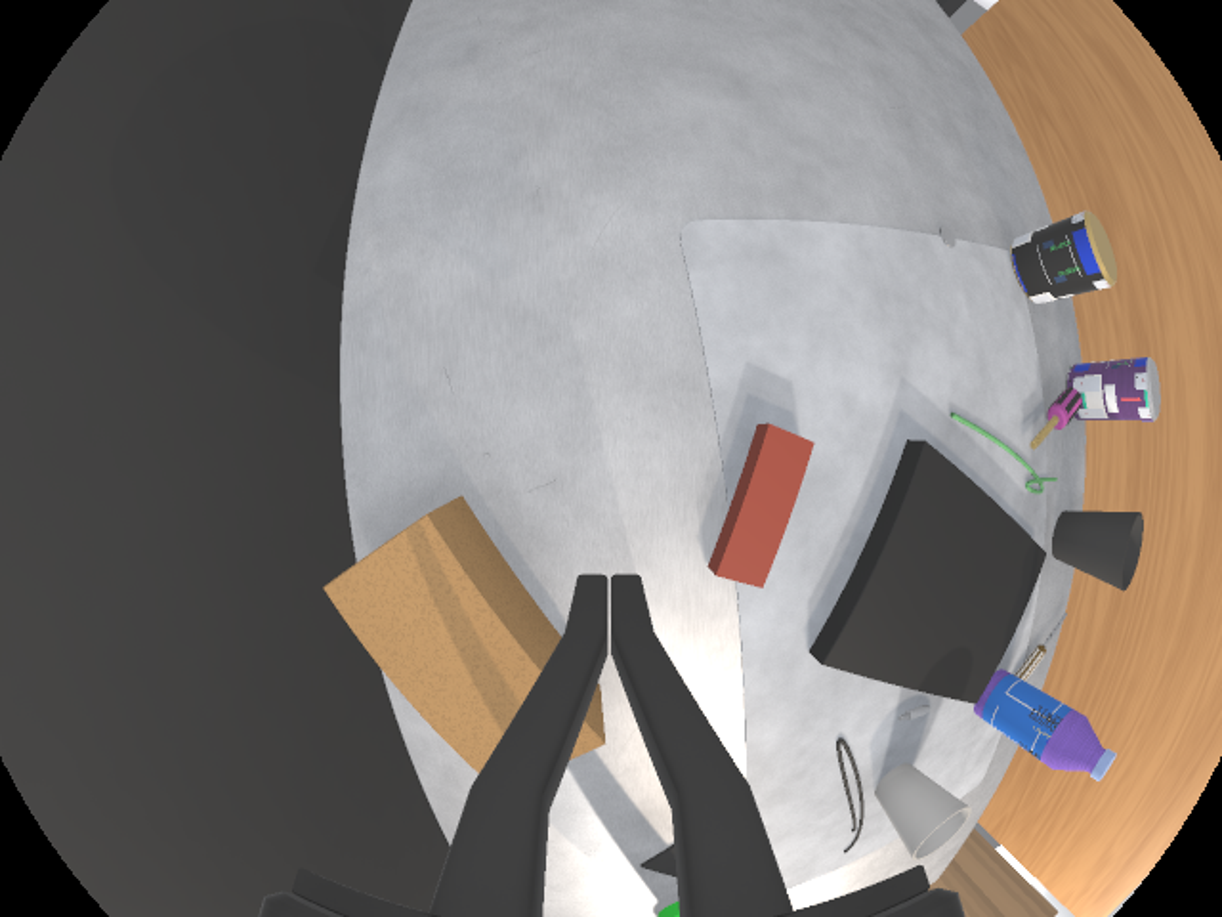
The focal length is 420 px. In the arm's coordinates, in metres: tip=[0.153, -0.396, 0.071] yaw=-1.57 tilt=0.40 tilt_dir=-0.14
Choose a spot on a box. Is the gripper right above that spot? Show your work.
Box: at (453, 629)
Where the gripper would land: (594, 509)
Gap right in the image ≈ -0.071 m
Gap up in the image ≈ -0.049 m
Image right, in the arm's axes = (cos(yaw), sin(yaw)) = (cos(-1.57), sin(-1.57)) = (0.001, -1.000)
Image up, in the arm's axes = (-sin(yaw), cos(yaw)) = (1.000, 0.001)
Move = gap right × image right + gap up × image up = -0.071 × (0.001, -1.000) + (-0.049) × (1.000, 0.001) = (-0.049, 0.071) m
New position = tip + move = (0.153, -0.396) + (-0.049, 0.071) = (0.104, -0.325) m
Distance to move = √((-0.049)² + 0.071²) = 0.086 m
Lined up (within 0.02 m)? 0.086 ≥ 0.02, so no
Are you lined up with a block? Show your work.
Block: at (760, 505)
Where the gripper would land: (594, 509)
Gap right in the image ≈ 0.095 m
Gap up in the image ≈ 0.003 m
Image right, in the arm's axes = (cos(yaw), sin(yaw)) = (cos(-1.57), sin(-1.57)) = (0.001, -1.000)
Image up, in the arm's axes = (-sin(yaw), cos(yaw)) = (1.000, 0.001)
Move = gap right × image right + gap up × image up = 0.095 × (0.001, -1.000) + 0.003 × (1.000, 0.001) = (0.003, -0.095) m
New position = tip + move = (0.153, -0.396) + (0.003, -0.095) = (0.156, -0.491) m
Distance to move = √(0.003² + (-0.095)²) = 0.095 m
Lined up (within 0.02 m)? 0.095 ≥ 0.02, so no
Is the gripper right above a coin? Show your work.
Coin: at (948, 235)
Where the gripper would land: (594, 509)
Gap right in the image ≈ 0.305 m
Gap up in the image ≈ 0.224 m
Image right, in the arm's axes = (cos(yaw), sin(yaw)) = (cos(-1.57), sin(-1.57)) = (0.001, -1.000)
Image up, in the arm's axes = (-sin(yaw), cos(yaw)) = (1.000, 0.001)
Move = gap right × image right + gap up × image up = 0.305 × (0.001, -1.000) + 0.224 × (1.000, 0.001) = (0.224, -0.305) m
New position = tip + move = (0.153, -0.396) + (0.224, -0.305) = (0.377, -0.701) m
Distance to move = √(0.224² + (-0.305)²) = 0.378 m
Lined up (within 0.02 m)? 0.378 ≥ 0.02, so no
